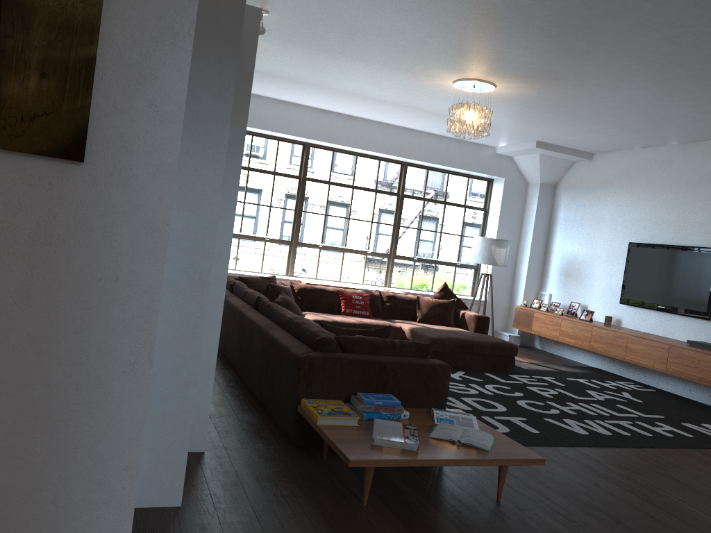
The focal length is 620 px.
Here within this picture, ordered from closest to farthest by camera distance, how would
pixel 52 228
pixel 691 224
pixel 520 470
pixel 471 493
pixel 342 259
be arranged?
pixel 52 228, pixel 471 493, pixel 520 470, pixel 691 224, pixel 342 259

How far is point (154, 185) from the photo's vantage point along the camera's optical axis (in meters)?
1.33

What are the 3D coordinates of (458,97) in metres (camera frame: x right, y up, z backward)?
(1.14, 1.87, -6.81)

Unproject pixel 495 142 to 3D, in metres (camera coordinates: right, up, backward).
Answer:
(2.07, 1.83, -9.11)

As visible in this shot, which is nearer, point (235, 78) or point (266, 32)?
point (235, 78)

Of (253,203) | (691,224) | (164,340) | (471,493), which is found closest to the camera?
(164,340)

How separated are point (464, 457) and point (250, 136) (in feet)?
21.0

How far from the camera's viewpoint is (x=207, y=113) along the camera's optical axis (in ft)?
8.51

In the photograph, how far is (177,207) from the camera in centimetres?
258

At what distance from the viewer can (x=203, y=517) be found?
2625 millimetres

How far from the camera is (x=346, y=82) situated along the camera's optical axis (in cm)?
682

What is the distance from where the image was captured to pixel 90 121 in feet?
4.18

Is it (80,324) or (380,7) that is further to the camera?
(380,7)

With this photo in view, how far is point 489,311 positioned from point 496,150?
2.51 m

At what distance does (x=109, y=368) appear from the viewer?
1.33m

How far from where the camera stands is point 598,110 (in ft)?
21.5

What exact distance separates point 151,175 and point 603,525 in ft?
9.51

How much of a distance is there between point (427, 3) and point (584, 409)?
12.5ft

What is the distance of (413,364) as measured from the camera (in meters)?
3.87

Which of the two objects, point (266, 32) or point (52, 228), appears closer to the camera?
point (52, 228)

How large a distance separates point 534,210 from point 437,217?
1500mm

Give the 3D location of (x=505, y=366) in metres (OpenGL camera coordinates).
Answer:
(1.73, -1.14, -7.07)

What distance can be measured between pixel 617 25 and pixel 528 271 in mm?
5641
